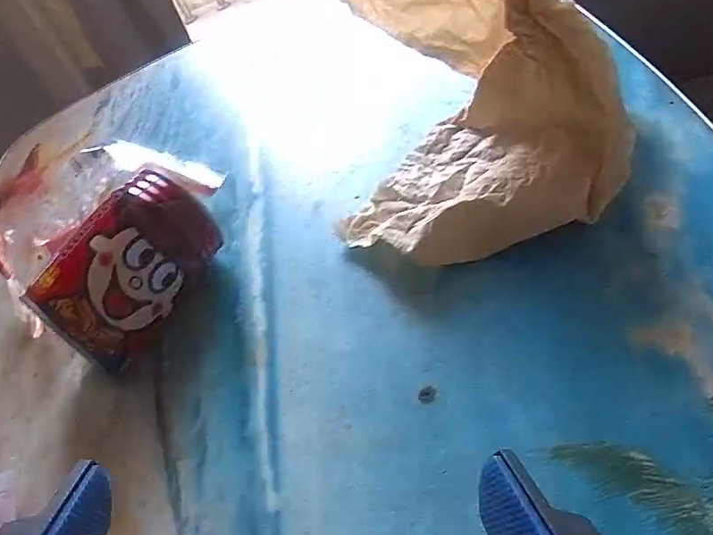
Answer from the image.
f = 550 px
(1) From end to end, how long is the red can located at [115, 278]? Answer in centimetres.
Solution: Estimated 9.3 cm.
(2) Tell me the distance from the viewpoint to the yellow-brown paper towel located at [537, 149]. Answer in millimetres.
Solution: 221 mm or so.
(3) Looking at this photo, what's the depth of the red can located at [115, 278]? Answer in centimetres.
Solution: Maybe 25.0 cm.
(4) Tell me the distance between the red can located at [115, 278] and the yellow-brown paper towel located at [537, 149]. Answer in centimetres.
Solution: I'd say 20.3 cm.
